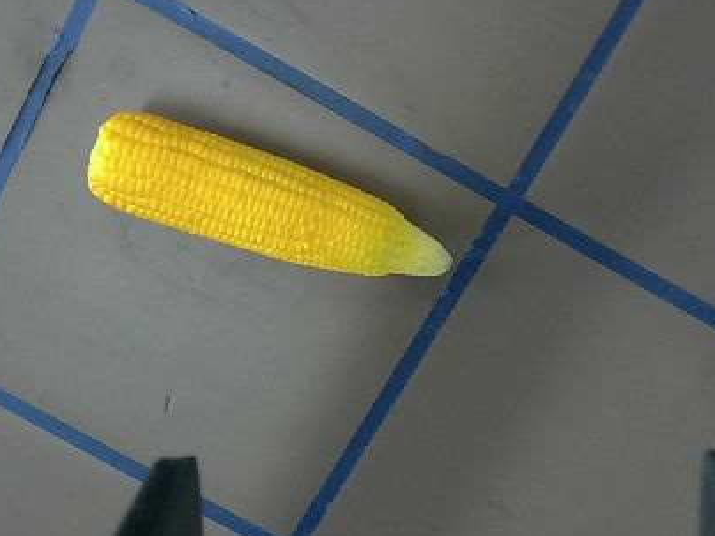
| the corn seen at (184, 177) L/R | left |
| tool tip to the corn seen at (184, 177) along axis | 0.230 m |
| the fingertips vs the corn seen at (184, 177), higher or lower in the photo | lower |
